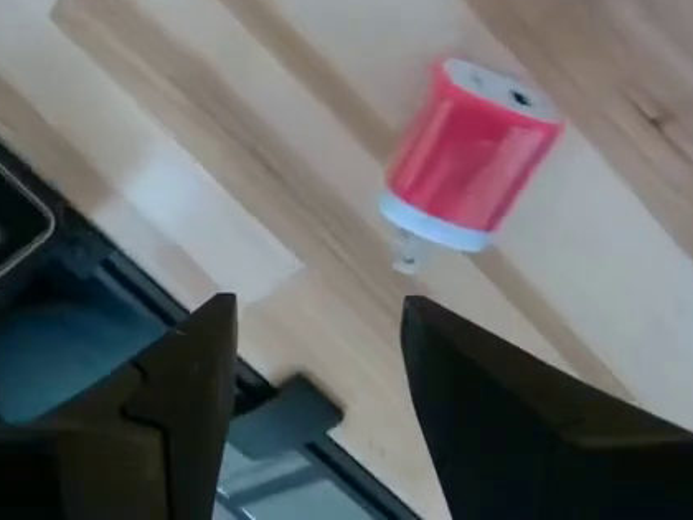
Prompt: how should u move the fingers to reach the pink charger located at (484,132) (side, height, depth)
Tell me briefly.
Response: Estimate: 3.3 cm right, 3.5 cm up and 1.4 cm forward.

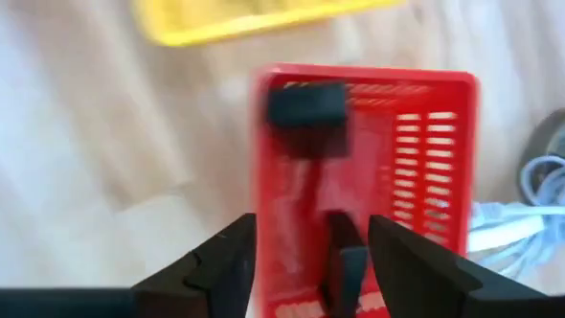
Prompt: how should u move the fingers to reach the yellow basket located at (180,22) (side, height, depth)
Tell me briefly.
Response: Estimate: 6.8 cm left, 7.4 cm up and 9.2 cm forward.

